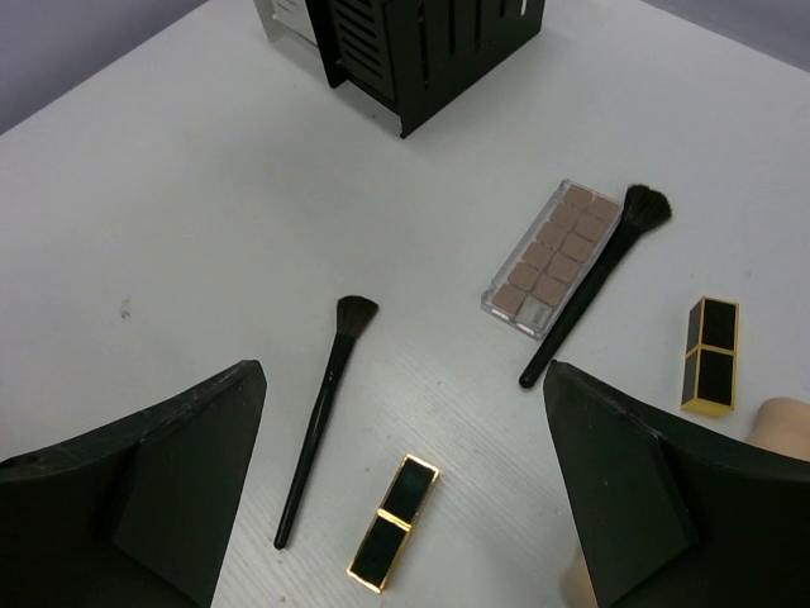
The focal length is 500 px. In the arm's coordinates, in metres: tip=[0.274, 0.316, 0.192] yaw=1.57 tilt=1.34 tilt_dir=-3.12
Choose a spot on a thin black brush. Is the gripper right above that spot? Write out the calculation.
Thin black brush: at (648, 209)
Where the gripper would land: (431, 467)
Offset right in the image ≈ 0.167 m
Offset up in the image ≈ 0.184 m
Image right, in the arm's axes = (cos(yaw), sin(yaw)) = (cos(1.57), sin(1.57)) = (0.001, 1.000)
Image up, in the arm's axes = (-sin(yaw), cos(yaw)) = (-1.000, 0.001)
Move = offset right × image right + offset up × image up = 0.167 × (0.001, 1.000) + 0.184 × (-1.000, 0.001) = (-0.184, 0.167) m
Goal = tip + move = (0.274, 0.316) + (-0.184, 0.167) = (0.090, 0.483) m
Distance to move = √((-0.184)² + 0.167²) = 0.248 m
Lined up (within 0.02 m)? 0.248 ≥ 0.02, so no
